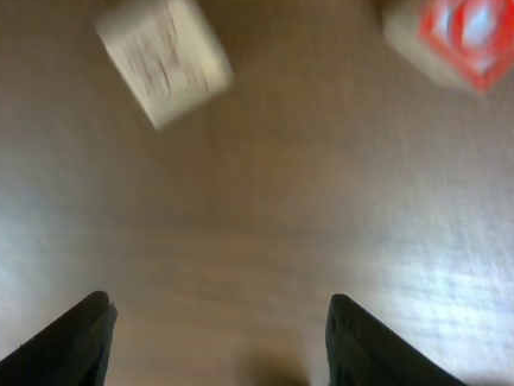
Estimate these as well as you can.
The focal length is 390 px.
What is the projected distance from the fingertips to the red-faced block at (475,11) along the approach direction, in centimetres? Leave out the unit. 4.8
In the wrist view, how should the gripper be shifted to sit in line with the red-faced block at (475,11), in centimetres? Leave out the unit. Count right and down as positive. [7.4, -6.7]
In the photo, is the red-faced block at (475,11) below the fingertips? no
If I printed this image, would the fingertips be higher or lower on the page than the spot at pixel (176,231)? lower
